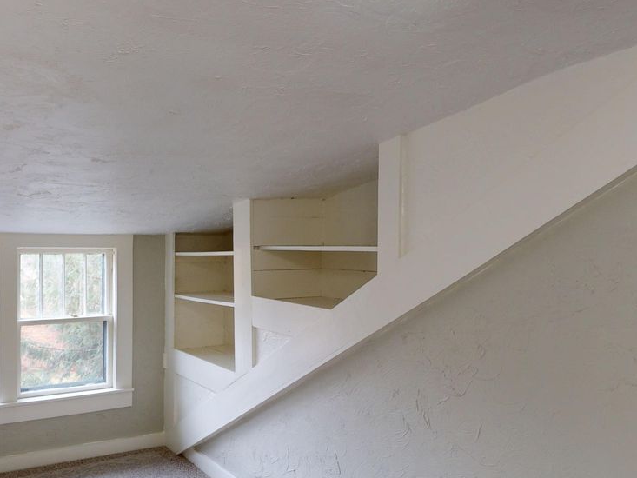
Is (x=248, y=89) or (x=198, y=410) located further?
(x=198, y=410)

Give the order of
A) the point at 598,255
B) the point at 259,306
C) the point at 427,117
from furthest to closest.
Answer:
the point at 259,306 > the point at 427,117 > the point at 598,255

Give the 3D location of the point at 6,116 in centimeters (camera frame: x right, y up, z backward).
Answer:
(-91, 36, -137)

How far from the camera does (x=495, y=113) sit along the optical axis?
1.85 metres

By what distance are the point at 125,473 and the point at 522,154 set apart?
2.78 m

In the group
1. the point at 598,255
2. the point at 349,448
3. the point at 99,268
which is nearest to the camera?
the point at 598,255

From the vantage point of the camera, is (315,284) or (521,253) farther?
(315,284)

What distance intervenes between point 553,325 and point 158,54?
1335 millimetres

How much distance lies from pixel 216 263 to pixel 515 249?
2.48 metres

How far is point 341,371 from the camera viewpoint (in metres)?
2.37

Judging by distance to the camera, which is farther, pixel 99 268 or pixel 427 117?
pixel 99 268

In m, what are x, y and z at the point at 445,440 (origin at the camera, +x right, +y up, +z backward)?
(0.38, -0.69, -2.00)

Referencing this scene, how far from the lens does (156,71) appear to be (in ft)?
4.27

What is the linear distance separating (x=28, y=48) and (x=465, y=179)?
1392 millimetres

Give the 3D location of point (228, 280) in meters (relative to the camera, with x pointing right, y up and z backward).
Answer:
(-0.74, -0.32, -3.96)

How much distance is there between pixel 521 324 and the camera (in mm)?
1816

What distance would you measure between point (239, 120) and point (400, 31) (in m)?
0.59

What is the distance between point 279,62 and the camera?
54.5 inches

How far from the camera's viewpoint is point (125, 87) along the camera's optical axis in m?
1.34

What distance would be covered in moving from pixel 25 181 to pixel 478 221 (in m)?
1.67

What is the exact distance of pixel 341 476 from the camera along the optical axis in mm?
2368

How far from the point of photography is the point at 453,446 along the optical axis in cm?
198

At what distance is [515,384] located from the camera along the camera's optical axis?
1.82m
